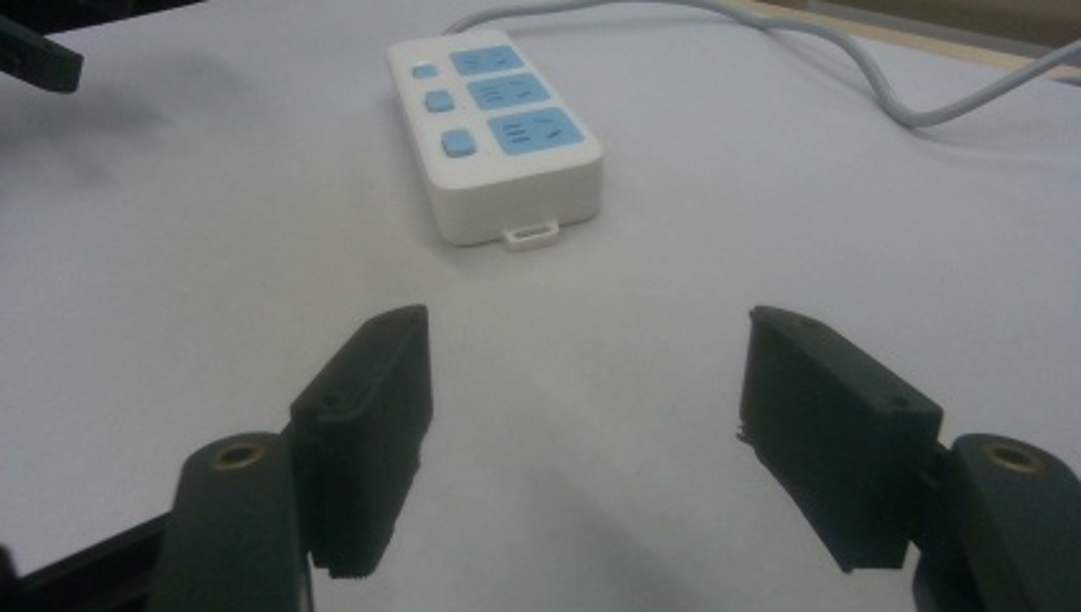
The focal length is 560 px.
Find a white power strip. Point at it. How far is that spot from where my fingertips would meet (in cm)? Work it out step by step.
Where the fingertips would meet: at (583, 338), depth ≈ 11.2 cm
White power strip: at (508, 151), depth ≈ 22.2 cm
Forward = object depth - fingertip depth = 22.2 - 11.2 = 11.0 cm
Right of the fingertips ≈ -2.1 cm
Down from the fingertips ≈ -6.8 cm
Distance = sqrt(forward^2 + right^2 + down^2) = sqrt(11.0^2 + (-2.1)^2 + (-6.8)^2) = 13.1 cm
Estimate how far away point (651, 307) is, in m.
0.201
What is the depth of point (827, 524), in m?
0.076
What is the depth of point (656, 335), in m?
0.191
